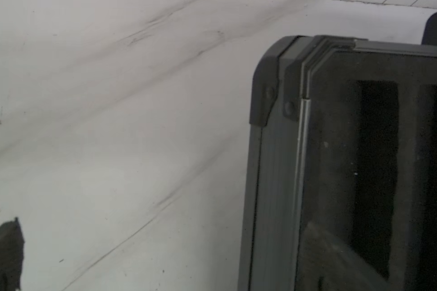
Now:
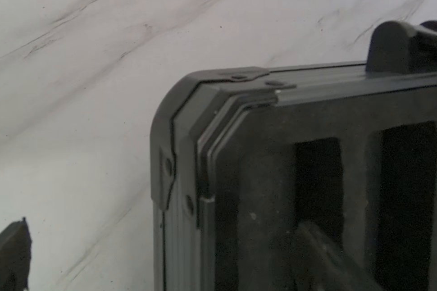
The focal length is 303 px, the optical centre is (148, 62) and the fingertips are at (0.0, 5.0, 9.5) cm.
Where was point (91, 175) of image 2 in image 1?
[176, 138]
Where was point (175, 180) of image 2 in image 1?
[276, 99]
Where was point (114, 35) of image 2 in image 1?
[193, 37]
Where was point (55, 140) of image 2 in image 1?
[149, 108]
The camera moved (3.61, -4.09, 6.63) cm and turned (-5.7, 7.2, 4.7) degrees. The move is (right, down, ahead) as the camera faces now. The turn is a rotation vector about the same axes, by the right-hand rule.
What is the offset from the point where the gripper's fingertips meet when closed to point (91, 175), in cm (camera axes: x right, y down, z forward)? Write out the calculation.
Same point in image 1: (176, 138)
Lens distortion: small
Without the rotation = (176, 138) rotated by (5.7, -7.2, -4.7) degrees = (142, 105)
Shift in y = 105 − 175 = -70 px
Pixels from centre = 105 − 62 = 43 px
Depth = (focal length × move down − pixels from centre × move ahead) ÷ shift = (303 × (-4.09) − 43 × 6.63) ÷ (-70) = (-1239.27 − 285.09) ÷ (-70) = -1524.36 ÷ (-70) = 21.8 cm
Right of the camera ≈ -4.1 cm
Down from the camera ≈ 7.6 cm
From the fingertips = (right, down, depth) − fingertips = (-4.1, 7.6, 21.8) − (0.0, 5.0, 9.5) = (-4.1, 2.6, 12.3) cm
Between the fingers? no
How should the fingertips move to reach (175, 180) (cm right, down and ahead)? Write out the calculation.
Same point in image 1: (276, 99)
Lens distortion: small
Without the rotation = (276, 99) rotated by (5.7, -7.2, -4.7) degrees = (234, 59)
Shift in y = 59 − 180 = -121 px
Pixels from centre = 59 − 62 = -3 px
Depth = (focal length × move down − pixels from centre × move ahead) ÷ shift = (303 × (-4.09) − (-3) × 6.63) ÷ (-121) = (-1239.27 − (-19.89)) ÷ (-121) = -1219.38 ÷ (-121) = 10.1 cm
Right of the camera ≈ 0.9 cm
Down from the camera ≈ 3.7 cm
From the fingertips = (right, down, depth) − fingertips = (0.9, 3.7, 10.1) − (0.0, 5.0, 9.5) = (0.9, -1.3, 0.6) cm
Between the fingers? maybe
